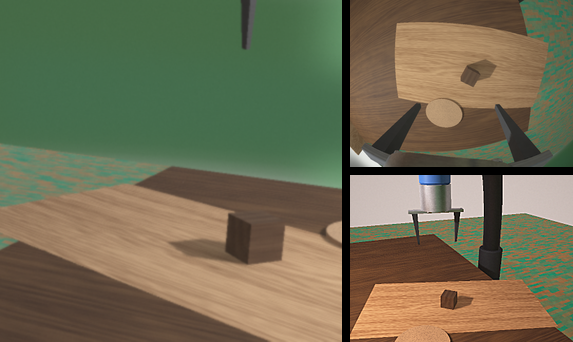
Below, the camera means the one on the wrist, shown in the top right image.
Query: What's the sideways correction so the jaws line up with the block?
Result: Right 0.8 in.
Query: Am I, at my fingertips, closer than 4 in to the coaster?
1) No
2) Yes
Result: 1)
Query: how far till the fingertips are even with the block
1) 4.8 in
2) 2.6 in
Result: 1)
